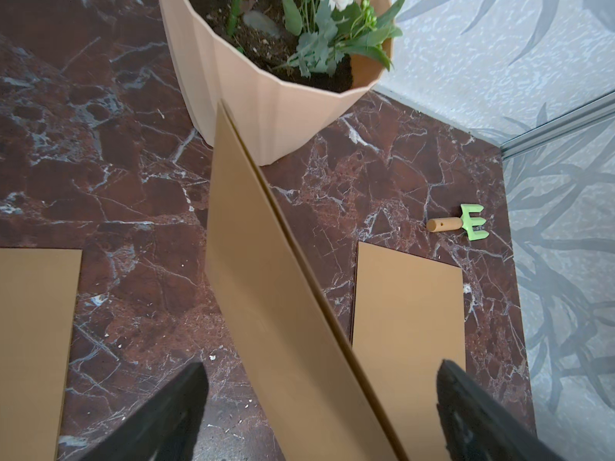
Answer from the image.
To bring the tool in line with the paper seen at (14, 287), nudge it left.
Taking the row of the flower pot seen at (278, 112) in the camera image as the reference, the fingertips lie below it.
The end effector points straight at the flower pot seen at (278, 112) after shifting 1.3 inches to the left and 2.9 inches up.
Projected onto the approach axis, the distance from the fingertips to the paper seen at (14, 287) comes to 4.6 inches.
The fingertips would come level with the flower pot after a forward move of 6.4 inches.
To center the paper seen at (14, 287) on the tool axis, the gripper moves 10.5 inches to the left and 2.2 inches down.
